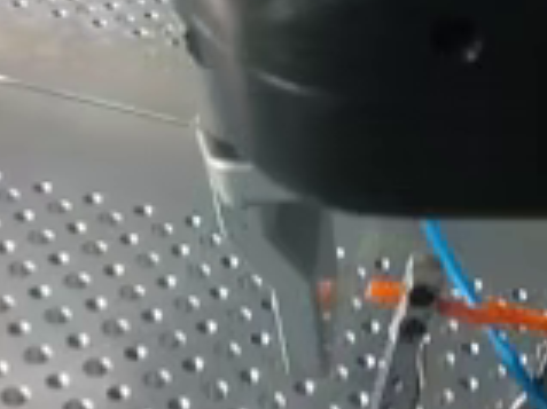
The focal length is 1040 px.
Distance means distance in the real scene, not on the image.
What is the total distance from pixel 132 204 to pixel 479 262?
14.7cm

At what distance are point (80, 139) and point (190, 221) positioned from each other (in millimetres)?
68

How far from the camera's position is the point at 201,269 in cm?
41.9

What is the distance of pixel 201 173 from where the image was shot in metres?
0.468

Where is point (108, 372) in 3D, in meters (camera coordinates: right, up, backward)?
(-0.056, -0.058, -0.368)

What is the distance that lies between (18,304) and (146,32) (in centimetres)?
20.9

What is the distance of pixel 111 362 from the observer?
37.2 cm

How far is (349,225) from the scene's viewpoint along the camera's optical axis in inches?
17.82

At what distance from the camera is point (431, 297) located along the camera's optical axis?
0.553ft

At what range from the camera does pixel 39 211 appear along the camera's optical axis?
43.3 cm

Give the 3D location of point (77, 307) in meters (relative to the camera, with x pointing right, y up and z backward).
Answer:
(-0.070, -0.038, -0.391)

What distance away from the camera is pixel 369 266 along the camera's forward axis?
0.432m

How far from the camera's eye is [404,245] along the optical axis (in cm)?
44.6

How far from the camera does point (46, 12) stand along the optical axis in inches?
21.99

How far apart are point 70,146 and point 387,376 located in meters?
0.314

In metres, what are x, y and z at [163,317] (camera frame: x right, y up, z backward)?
(-0.040, -0.042, -0.392)
